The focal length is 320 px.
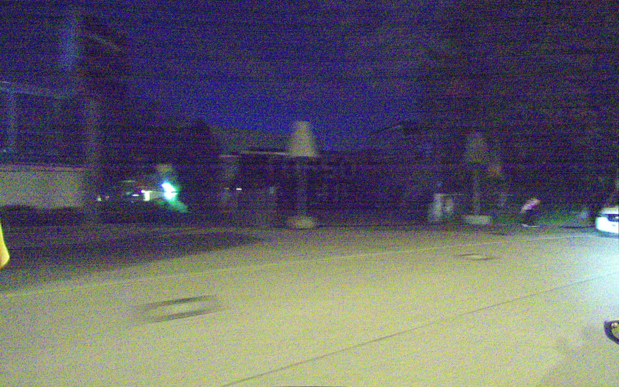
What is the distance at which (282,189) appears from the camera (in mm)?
43200

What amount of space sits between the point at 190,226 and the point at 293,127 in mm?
6817

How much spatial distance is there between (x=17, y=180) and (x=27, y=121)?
4184 cm

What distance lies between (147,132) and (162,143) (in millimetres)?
1533

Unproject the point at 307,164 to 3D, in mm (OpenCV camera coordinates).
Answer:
(-635, -4265, 45165)

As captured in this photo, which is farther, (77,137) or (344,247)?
(77,137)

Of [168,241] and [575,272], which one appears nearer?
[575,272]

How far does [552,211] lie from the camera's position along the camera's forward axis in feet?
70.3

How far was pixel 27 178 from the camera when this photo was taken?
15.5 meters

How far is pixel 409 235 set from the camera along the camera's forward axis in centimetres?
1223

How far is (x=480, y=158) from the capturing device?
18097 mm

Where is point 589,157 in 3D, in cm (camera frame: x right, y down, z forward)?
(1813, -241, 2073)

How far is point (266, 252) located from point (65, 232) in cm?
957

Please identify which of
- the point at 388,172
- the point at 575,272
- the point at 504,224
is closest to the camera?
the point at 575,272

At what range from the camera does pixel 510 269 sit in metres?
6.70

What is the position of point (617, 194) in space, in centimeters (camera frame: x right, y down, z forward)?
(1497, -5, 1552)

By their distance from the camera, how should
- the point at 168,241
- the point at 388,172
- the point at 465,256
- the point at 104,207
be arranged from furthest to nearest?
the point at 388,172 → the point at 104,207 → the point at 168,241 → the point at 465,256

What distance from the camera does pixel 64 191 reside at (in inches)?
645

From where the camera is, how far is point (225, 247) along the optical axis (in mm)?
9105

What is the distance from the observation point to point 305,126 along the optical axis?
52.7 ft

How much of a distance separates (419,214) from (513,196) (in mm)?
7724

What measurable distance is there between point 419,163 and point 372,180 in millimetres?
11868

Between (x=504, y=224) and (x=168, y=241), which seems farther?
(x=504, y=224)
